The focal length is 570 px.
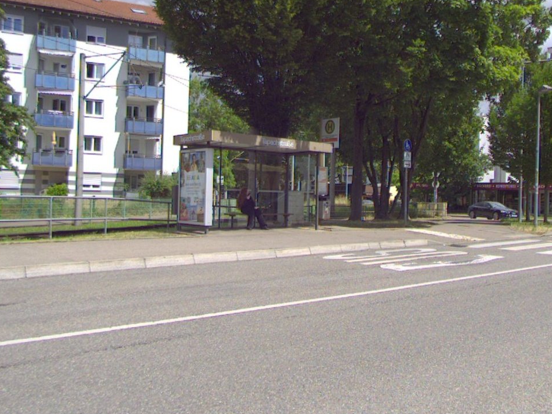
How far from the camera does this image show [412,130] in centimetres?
2781

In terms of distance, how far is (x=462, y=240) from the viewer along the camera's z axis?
16.1 m

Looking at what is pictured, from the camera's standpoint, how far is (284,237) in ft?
43.2

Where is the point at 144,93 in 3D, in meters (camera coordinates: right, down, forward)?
(-10.22, -8.46, 43.62)

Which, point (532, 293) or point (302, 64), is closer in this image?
point (532, 293)

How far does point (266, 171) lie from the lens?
1842 centimetres

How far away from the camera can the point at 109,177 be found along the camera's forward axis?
144 feet

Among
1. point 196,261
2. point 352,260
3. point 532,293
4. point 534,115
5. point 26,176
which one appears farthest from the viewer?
point 26,176

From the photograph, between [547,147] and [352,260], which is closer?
[352,260]

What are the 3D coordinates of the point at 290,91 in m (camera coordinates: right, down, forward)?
(0.44, -3.37, 17.17)

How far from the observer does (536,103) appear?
25.1 meters

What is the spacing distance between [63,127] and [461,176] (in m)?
42.7

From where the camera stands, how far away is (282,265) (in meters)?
10.0

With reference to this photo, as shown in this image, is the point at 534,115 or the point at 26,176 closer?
the point at 534,115

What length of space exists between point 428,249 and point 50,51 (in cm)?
3767

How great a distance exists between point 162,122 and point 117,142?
3.94 metres

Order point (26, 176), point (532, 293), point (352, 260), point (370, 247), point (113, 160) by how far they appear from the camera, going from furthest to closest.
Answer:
point (113, 160) → point (26, 176) → point (370, 247) → point (352, 260) → point (532, 293)

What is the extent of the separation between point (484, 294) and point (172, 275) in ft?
14.8

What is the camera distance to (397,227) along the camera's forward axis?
17.8 metres

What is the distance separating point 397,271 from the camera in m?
9.86

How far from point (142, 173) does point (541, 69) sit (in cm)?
3069

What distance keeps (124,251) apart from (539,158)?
21373 mm

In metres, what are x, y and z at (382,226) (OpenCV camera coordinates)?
(3.30, 0.58, 17.70)
